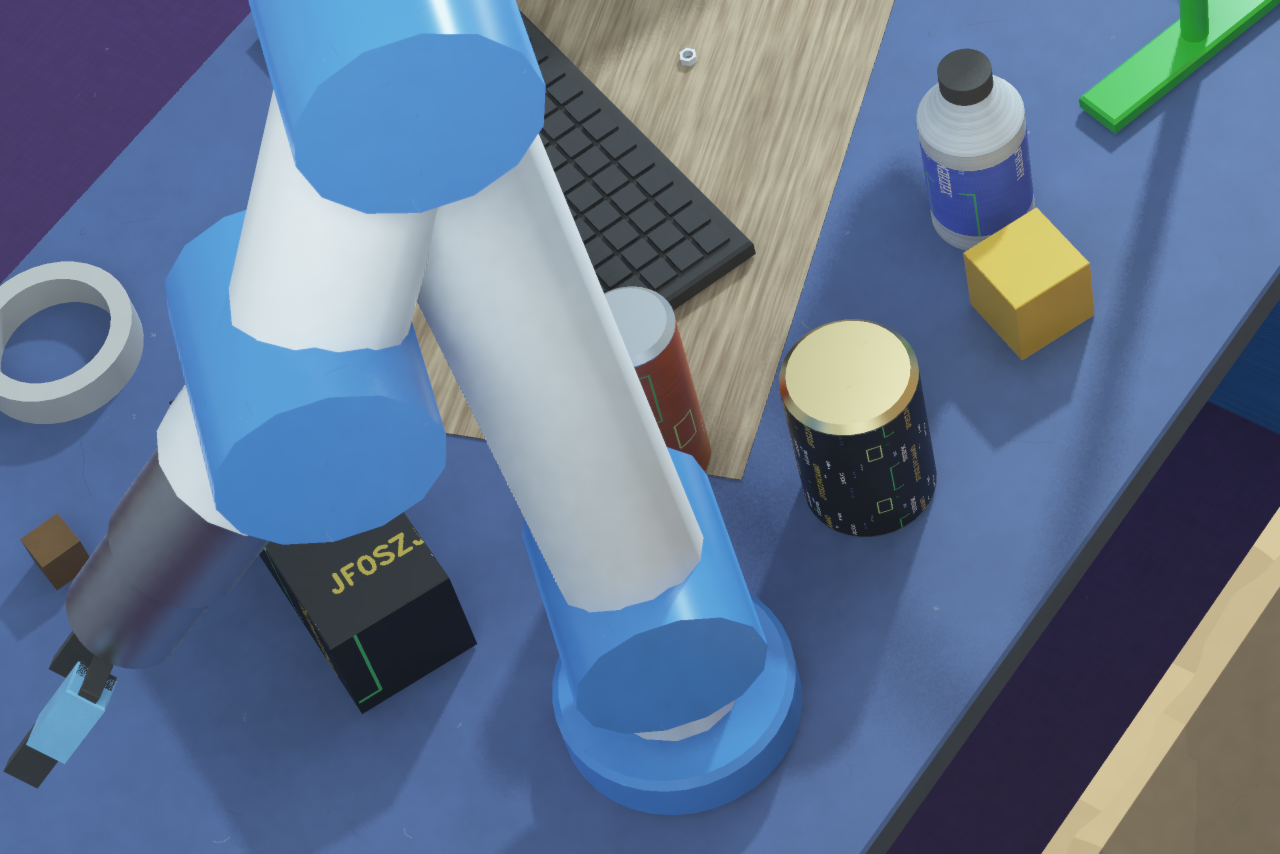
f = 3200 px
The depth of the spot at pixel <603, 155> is 191 centimeters.
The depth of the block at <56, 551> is 181 centimeters.
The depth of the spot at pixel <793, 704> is 167 centimeters.
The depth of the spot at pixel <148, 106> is 311 centimeters.
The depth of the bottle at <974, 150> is 177 centimeters.
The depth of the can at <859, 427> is 166 centimeters.
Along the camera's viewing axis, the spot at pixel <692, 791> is 165 centimeters out.
